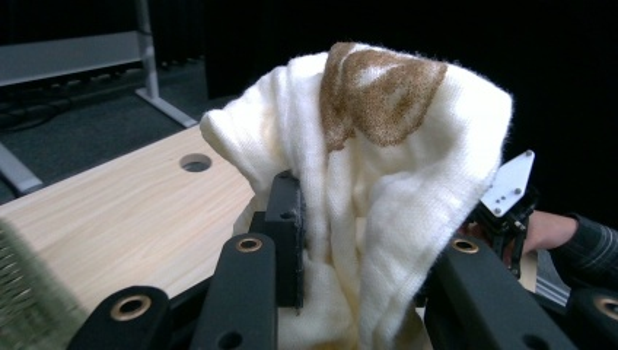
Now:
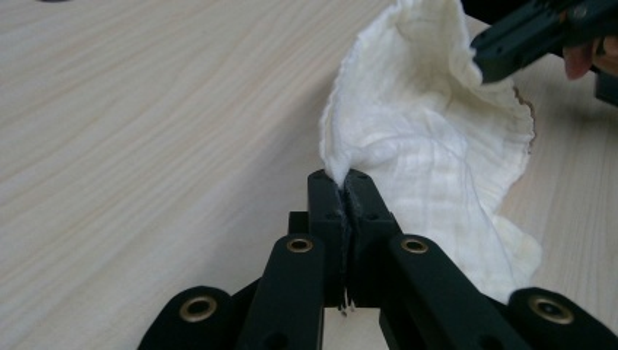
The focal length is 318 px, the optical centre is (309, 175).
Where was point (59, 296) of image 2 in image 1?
hidden
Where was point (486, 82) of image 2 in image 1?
hidden
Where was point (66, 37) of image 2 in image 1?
[206, 191]
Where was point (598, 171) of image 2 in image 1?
hidden
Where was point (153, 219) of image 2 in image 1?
hidden
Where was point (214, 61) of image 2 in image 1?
hidden
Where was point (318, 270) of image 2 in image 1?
on the gripper
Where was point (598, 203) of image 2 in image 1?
hidden
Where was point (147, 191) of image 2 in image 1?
hidden
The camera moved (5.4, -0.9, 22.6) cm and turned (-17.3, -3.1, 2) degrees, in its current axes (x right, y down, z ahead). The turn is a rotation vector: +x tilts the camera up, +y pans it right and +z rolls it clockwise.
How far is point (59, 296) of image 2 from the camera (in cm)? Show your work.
In image 1: hidden, so can't triangulate
Depth by eye ≈ 14.1 cm
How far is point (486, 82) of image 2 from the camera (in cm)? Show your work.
In image 1: hidden, so can't triangulate
Depth by eye ≈ 17.1 cm
